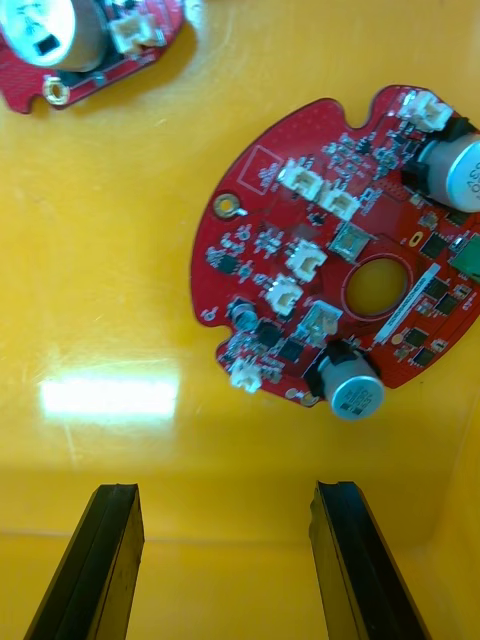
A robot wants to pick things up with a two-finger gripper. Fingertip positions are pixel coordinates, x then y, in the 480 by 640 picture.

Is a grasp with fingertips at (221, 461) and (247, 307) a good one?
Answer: No

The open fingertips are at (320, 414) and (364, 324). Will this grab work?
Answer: Yes

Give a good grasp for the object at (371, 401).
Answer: [[283, 372], [399, 379]]

